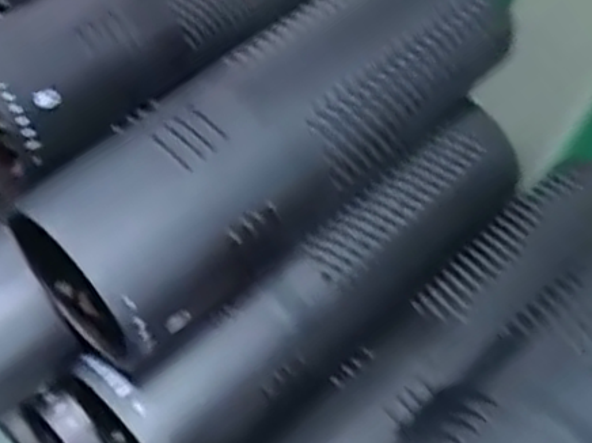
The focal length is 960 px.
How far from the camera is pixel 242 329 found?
29.7cm

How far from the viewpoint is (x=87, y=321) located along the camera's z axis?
0.27 metres

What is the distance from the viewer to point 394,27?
0.960 feet

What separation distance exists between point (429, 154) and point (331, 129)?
5.9 centimetres

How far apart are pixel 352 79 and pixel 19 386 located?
0.456ft

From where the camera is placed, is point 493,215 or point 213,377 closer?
point 213,377

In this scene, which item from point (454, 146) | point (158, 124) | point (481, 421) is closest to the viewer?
point (481, 421)

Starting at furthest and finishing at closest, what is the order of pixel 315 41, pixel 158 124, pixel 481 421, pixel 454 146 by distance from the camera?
1. pixel 454 146
2. pixel 315 41
3. pixel 158 124
4. pixel 481 421

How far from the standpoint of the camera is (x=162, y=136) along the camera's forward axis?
259 millimetres

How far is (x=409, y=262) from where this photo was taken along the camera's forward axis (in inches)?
12.68

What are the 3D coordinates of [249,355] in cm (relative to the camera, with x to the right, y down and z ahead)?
(-1.4, 4.1, 29.7)

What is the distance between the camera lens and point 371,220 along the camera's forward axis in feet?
1.02

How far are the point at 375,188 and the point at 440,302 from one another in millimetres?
42

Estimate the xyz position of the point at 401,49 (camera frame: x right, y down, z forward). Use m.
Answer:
(0.031, -0.051, 0.288)

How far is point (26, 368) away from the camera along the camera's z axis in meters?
0.29

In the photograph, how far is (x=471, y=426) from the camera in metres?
0.23

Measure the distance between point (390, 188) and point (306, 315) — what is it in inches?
2.00

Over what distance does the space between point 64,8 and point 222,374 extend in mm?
134

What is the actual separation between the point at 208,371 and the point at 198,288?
0.04 metres

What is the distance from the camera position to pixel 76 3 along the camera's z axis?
1.064ft

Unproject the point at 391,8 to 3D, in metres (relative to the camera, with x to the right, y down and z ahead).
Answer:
(0.029, -0.065, 0.297)

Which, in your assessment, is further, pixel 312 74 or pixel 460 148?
pixel 460 148

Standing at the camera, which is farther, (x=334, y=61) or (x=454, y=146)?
(x=454, y=146)
